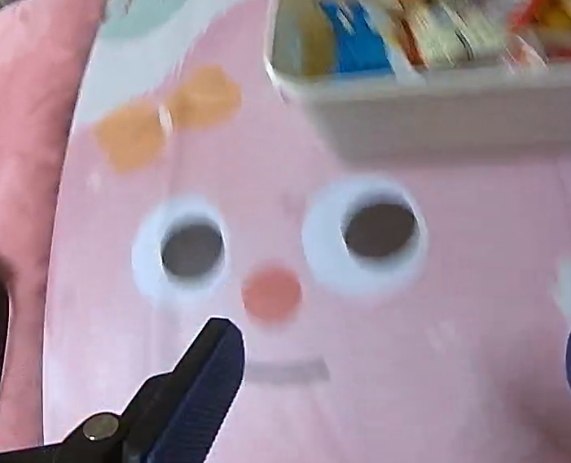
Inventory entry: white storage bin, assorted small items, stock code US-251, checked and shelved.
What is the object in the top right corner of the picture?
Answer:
It is a white, open-topped container filled with small colorful items.
Which one is deeper in the image, the cartoon table mat at (403, 296) or the white bin at (533, 113)?
Answer:
The cartoon table mat
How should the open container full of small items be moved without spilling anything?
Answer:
Keep it level and hold it firmly by its sides so the items inside don't tip out.
Distance from camera: which is greater, point (17, 164) or point (166, 453)?
Answer:
Point (17, 164)
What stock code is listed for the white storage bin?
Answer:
The stock code listed for the white storage bin is US-251.
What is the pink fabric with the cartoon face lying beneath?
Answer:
Under the white container
